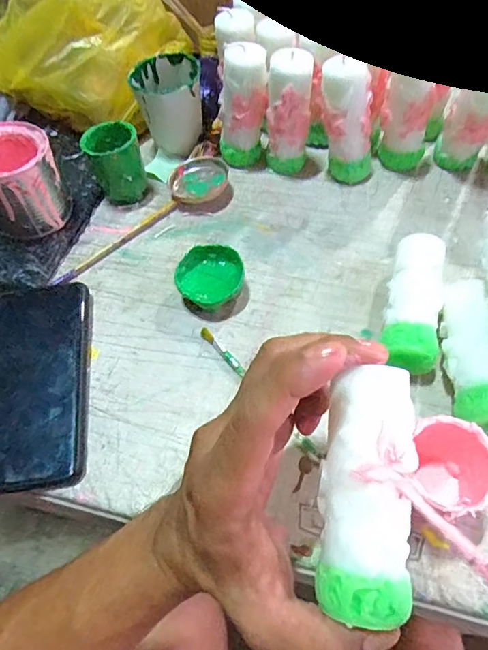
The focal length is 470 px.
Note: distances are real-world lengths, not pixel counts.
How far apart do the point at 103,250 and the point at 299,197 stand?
190mm

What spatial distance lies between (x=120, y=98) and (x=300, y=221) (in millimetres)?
222

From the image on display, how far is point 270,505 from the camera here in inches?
11.79

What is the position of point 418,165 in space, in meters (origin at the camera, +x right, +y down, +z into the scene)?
(0.173, -0.158, 0.467)

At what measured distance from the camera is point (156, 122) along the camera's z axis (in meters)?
0.463

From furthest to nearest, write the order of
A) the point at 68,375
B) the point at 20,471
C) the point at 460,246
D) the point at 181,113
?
the point at 181,113
the point at 460,246
the point at 68,375
the point at 20,471

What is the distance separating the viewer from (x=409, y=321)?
32.8cm

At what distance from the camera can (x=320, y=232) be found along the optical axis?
1.398ft

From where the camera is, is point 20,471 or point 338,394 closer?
point 338,394

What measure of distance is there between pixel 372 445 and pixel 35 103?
501 mm

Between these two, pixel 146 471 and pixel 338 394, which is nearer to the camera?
pixel 338 394

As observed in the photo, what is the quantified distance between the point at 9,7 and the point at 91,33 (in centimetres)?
13.5

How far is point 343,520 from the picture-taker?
0.199 meters

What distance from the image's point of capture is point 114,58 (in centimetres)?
46.1

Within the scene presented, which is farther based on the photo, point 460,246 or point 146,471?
point 460,246

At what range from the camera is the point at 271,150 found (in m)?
0.458

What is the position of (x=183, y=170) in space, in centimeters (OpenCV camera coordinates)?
(-6.0, -15.1, 45.9)

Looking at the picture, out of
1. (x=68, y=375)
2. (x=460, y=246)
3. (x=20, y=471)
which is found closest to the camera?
(x=20, y=471)

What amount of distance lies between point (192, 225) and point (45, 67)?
218mm

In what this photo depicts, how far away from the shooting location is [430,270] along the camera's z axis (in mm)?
353

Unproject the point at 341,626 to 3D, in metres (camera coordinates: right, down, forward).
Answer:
(0.039, 0.121, 0.189)

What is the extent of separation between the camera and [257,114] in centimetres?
43.8

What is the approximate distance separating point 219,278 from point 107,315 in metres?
0.097
